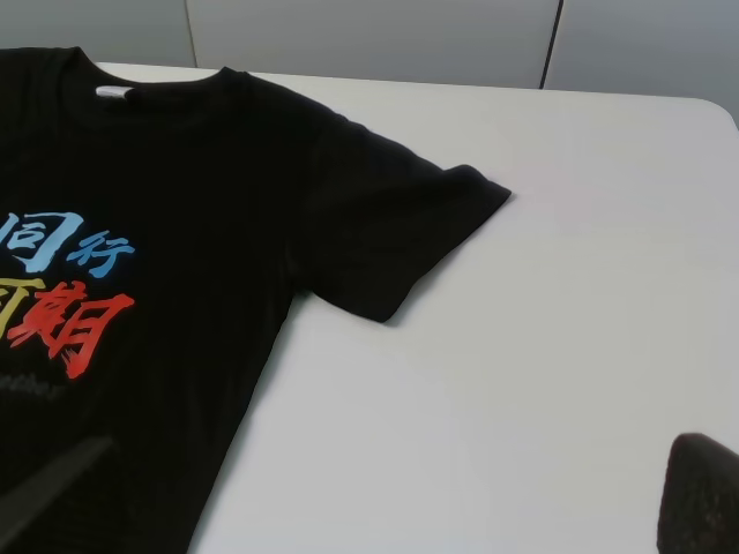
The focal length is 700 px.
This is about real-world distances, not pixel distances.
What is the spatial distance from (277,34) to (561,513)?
512 millimetres

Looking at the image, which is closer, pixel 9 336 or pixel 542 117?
pixel 9 336

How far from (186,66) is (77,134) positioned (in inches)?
8.01

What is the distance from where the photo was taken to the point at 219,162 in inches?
21.52

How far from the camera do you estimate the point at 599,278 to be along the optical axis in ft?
1.63

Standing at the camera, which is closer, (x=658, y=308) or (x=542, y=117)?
(x=658, y=308)

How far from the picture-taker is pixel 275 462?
1.306 feet

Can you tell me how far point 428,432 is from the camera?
1.358ft

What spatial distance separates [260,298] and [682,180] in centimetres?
35.0

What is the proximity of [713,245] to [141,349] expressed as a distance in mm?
409

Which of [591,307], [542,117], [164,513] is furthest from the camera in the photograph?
[542,117]

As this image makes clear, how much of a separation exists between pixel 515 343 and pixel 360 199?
0.16 metres

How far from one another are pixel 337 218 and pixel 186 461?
20.5 centimetres

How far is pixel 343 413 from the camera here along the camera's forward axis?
419mm

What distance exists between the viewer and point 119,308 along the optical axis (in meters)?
0.45

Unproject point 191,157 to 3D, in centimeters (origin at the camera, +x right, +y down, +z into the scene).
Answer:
(-14.0, -9.3, 54.7)

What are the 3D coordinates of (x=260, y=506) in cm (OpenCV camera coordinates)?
(-6.0, 12.3, 38.1)

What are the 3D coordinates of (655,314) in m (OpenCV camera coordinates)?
(0.192, 0.025, 0.480)

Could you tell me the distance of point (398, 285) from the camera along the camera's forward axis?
0.48 m

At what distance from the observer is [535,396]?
433mm

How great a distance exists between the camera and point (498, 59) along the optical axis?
0.69 metres

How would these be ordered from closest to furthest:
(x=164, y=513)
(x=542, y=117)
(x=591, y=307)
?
(x=164, y=513)
(x=591, y=307)
(x=542, y=117)

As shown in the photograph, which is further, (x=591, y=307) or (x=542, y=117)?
(x=542, y=117)
